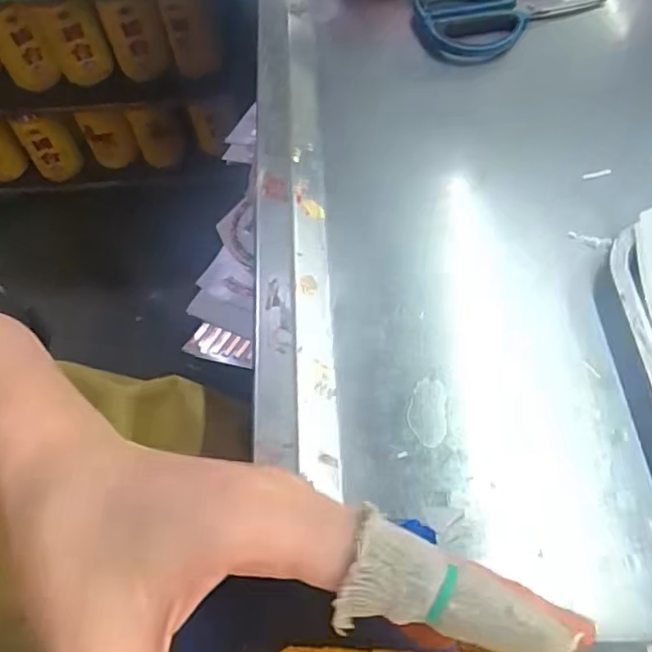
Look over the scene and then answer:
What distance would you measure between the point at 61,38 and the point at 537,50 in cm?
77.9

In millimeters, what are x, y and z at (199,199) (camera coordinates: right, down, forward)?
(-250, -251, 1157)

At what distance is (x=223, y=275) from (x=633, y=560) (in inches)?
19.49

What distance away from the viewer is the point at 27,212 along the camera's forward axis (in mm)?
1175

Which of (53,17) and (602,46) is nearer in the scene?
(602,46)

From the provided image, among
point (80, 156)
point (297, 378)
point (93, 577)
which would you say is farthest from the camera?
point (80, 156)

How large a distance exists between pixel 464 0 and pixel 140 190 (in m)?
0.850

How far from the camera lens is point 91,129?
1.077m

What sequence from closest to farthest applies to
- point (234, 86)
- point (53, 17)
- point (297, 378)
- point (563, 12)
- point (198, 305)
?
point (297, 378)
point (563, 12)
point (198, 305)
point (53, 17)
point (234, 86)

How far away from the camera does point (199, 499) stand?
17.2 centimetres

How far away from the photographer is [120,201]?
1.184m

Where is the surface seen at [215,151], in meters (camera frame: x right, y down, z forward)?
(-0.218, -0.343, 1.141)

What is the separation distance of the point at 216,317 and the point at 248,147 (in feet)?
0.830

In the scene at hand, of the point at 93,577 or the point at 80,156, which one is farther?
the point at 80,156

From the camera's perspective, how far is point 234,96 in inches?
40.16

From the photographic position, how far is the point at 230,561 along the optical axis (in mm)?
163

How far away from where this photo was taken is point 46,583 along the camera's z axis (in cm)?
16.7

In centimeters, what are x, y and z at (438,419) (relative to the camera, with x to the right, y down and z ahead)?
(5.9, 4.9, 31.3)

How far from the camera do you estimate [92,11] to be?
0.895 meters

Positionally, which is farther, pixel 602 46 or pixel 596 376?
pixel 602 46

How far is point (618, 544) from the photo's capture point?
28.6 centimetres

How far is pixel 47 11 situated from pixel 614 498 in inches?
39.01

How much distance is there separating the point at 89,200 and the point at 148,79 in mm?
286
